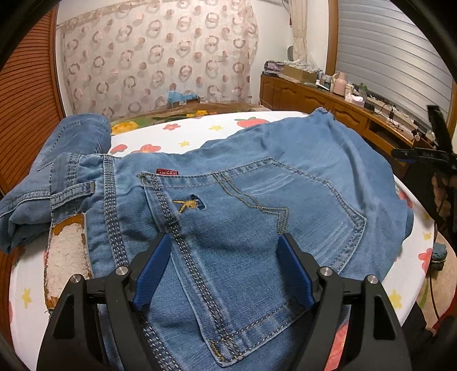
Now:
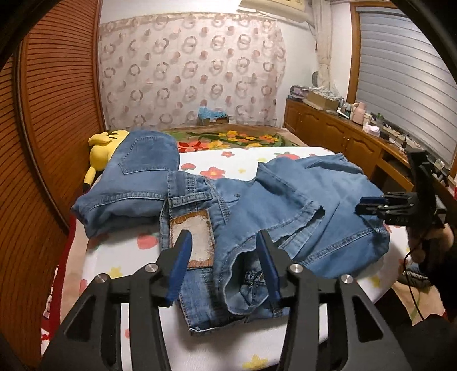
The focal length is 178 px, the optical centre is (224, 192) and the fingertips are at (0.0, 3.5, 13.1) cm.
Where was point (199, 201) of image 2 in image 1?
[77, 199]
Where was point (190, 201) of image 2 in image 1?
[66, 200]
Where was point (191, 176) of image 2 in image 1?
[75, 159]
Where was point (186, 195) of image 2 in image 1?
[64, 189]
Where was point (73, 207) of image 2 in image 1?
out of view
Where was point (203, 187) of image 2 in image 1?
[88, 173]
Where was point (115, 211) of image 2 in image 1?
[14, 220]
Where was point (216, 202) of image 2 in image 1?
[101, 198]
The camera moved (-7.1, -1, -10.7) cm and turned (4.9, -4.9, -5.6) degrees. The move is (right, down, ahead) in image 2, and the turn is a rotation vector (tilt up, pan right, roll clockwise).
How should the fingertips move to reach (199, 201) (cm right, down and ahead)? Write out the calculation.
Match in image 1: (77, 199)
Lens distortion: too large to triangulate
Depth by eye: about 21.4 cm
Right of the camera = (x - centre x) * depth / focal length = (199 - 224) * 21.4 / 178 = -3.0 cm
Down from the camera = (y - centre y) * depth / focal length = (201 - 192) * 21.4 / 178 = 1.1 cm
From the fingertips = (right, down, depth) - fingertips = (-3.0, 1.1, 21.4) - (0.0, 3.5, 13.1) = (-3.0, -2.4, 8.3) cm
Between the fingers? no
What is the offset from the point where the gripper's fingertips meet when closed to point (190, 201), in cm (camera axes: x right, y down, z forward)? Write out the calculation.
Match in image 1: (66, 200)
Lens distortion: too large to triangulate
Depth by eye: about 21.2 cm
Right of the camera = (x - centre x) * depth / focal length = (190 - 224) * 21.2 / 178 = -4.0 cm
Down from the camera = (y - centre y) * depth / focal length = (201 - 192) * 21.2 / 178 = 1.1 cm
From the fingertips = (right, down, depth) - fingertips = (-4.0, 1.1, 21.2) - (0.0, 3.5, 13.1) = (-4.0, -2.4, 8.1) cm
Between the fingers? no
